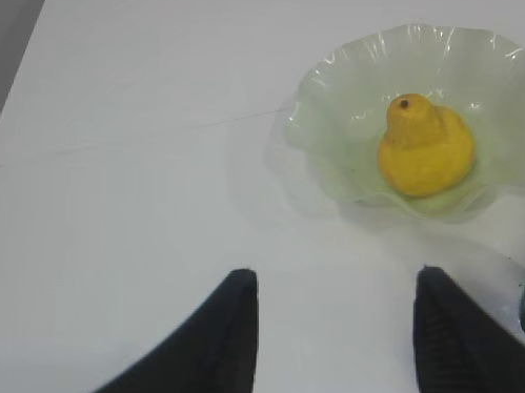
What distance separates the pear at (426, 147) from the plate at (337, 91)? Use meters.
0.123 m
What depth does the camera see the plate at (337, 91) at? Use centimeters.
46.6 cm
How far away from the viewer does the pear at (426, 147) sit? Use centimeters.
37.5 cm
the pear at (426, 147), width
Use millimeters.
71 mm
